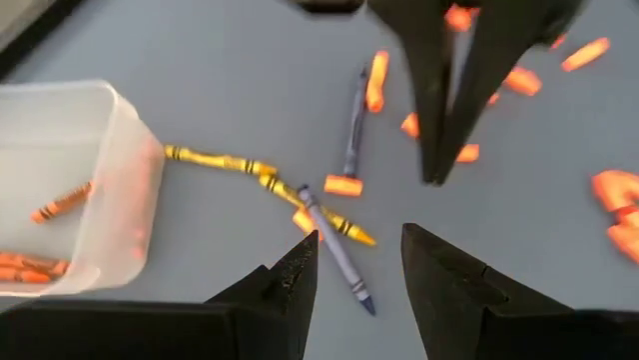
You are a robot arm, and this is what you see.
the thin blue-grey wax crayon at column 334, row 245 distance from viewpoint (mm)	215
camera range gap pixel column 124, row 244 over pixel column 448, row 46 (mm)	68
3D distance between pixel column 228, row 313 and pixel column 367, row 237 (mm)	185
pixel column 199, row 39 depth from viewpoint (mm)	290
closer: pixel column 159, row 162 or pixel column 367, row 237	pixel column 367, row 237
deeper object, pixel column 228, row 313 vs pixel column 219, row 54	pixel column 219, row 54
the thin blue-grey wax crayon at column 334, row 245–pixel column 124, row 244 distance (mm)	134
